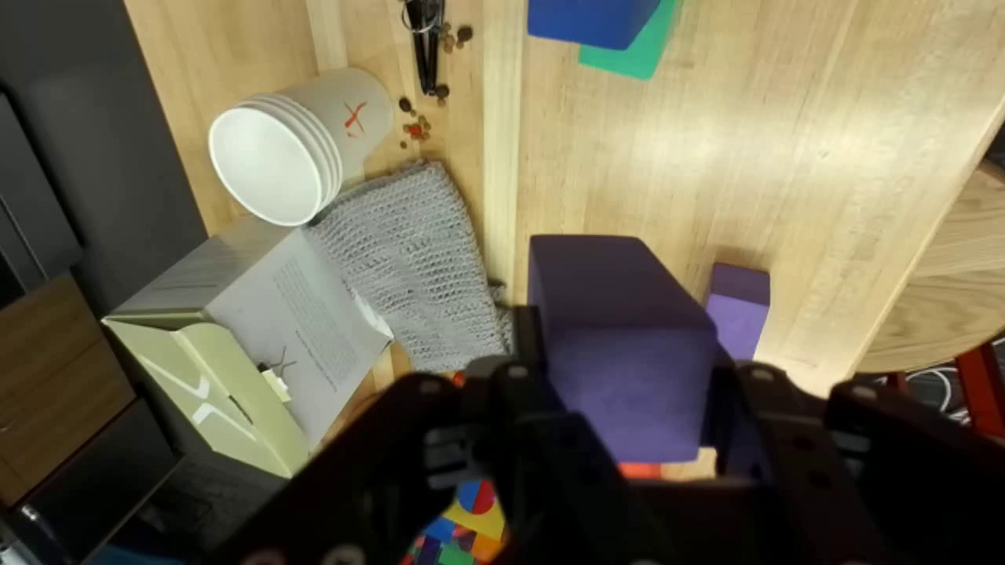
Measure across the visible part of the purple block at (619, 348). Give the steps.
Real size ≈ 3.8 cm
Endpoints: (546, 348), (718, 348)
Apparent size = 718 - 546 = 172 px
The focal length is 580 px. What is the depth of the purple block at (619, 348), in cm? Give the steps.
Distance from the camera = focal length · real size / apparent size = 580 · 3.8 / 172 = 12.8 cm
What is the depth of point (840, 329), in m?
0.398
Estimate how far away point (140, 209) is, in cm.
199.4
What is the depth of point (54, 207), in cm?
206.6
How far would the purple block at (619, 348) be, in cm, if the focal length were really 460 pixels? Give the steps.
Distance from the camera = focal length · real size / apparent size = 460 · 3.8 / 172 = 10.2 cm
